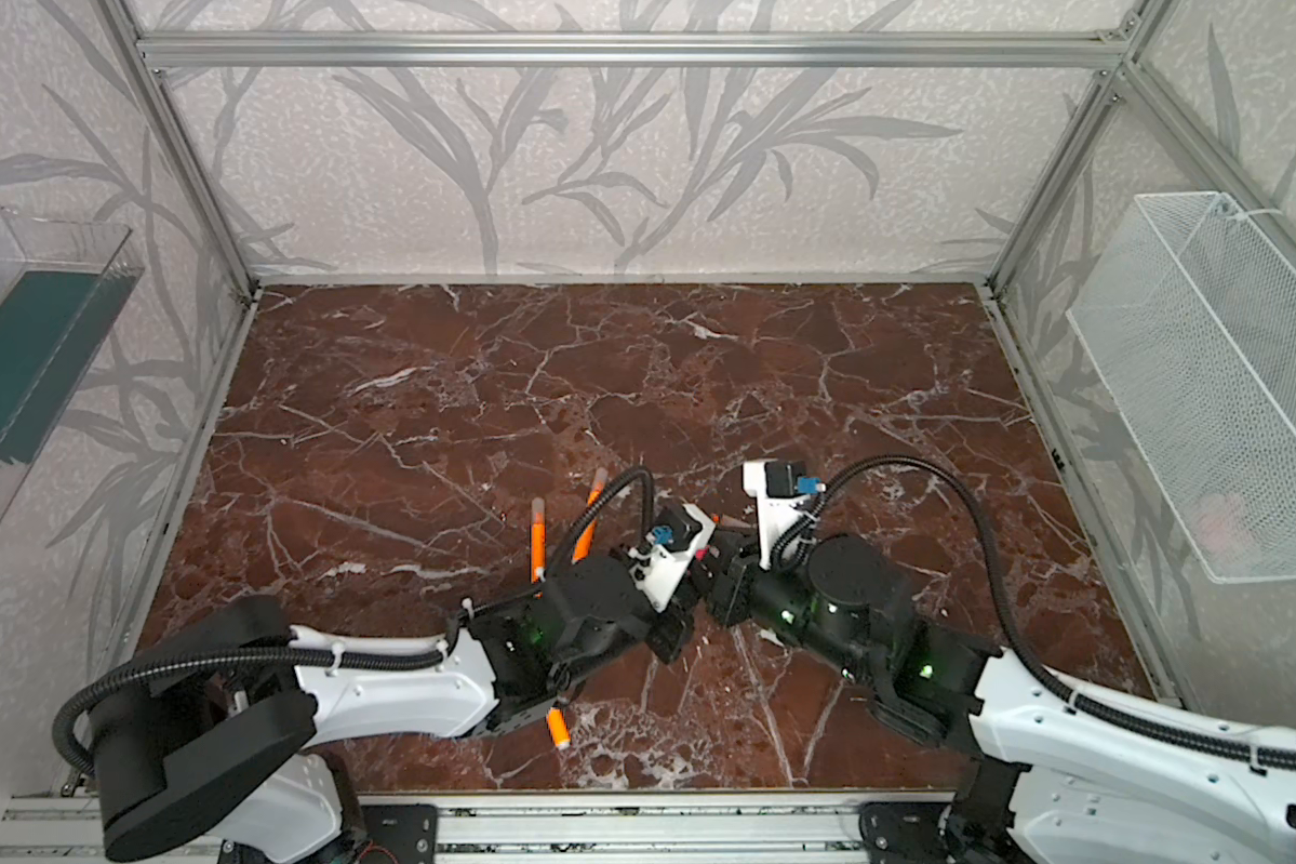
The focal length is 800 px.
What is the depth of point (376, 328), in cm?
118.6
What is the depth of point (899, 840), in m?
0.754
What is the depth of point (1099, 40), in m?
0.959
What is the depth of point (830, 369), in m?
1.131
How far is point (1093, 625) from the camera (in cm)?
89.7
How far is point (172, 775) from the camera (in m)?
0.426
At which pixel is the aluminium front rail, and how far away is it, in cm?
(496, 855), 76.3 cm
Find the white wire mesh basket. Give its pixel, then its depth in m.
(1282, 459), 0.635 m
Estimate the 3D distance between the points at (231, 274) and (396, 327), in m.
0.280
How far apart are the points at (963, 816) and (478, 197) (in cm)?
92.4
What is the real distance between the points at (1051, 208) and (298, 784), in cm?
115.7
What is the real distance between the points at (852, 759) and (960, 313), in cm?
68.8
